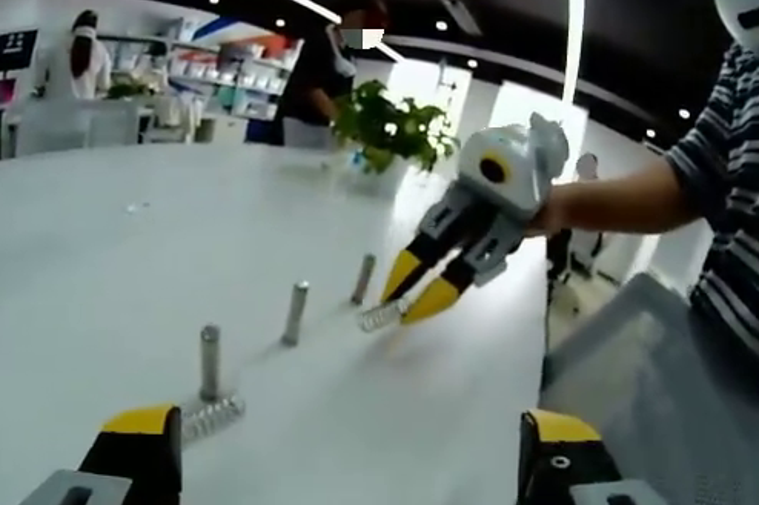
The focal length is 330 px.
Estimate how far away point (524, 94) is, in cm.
392.1
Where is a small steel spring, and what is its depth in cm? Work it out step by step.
Position in the image: (384, 315)
Edges: (360, 324), (406, 307)
Size in the image = sqrt((406 - 360)**2 + (324 - 307)**2) = 49 px
Physical size ~ 3.9 cm
Distance from the camera = focal length * physical size / size in the image = 330 * 3.9 / 49 = 26.3 cm
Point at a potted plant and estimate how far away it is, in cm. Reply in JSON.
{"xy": [391, 134], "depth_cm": 85.8}
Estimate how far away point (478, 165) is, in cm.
23.2
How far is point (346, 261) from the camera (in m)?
0.453
